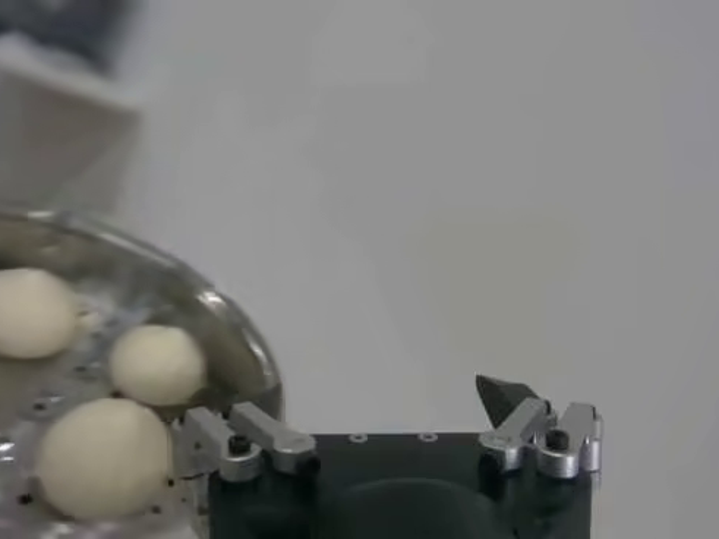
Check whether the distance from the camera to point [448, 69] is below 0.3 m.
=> no
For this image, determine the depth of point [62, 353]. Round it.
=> 0.37 m
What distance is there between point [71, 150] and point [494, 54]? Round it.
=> 0.89 m
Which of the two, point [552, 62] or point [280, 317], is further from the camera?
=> point [280, 317]
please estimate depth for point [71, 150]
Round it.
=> 1.03 m
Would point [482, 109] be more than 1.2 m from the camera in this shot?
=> no
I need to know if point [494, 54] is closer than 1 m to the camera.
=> yes
